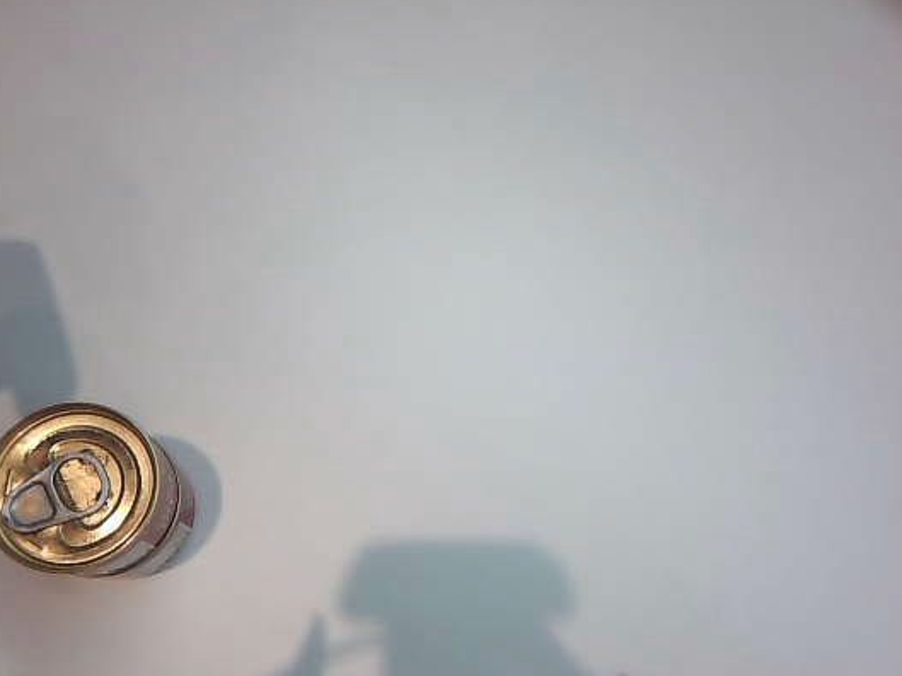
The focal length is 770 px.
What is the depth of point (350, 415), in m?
0.337
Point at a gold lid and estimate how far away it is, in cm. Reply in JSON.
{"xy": [69, 482], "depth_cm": 24.9}
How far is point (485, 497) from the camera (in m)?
0.332
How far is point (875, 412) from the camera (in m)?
0.361
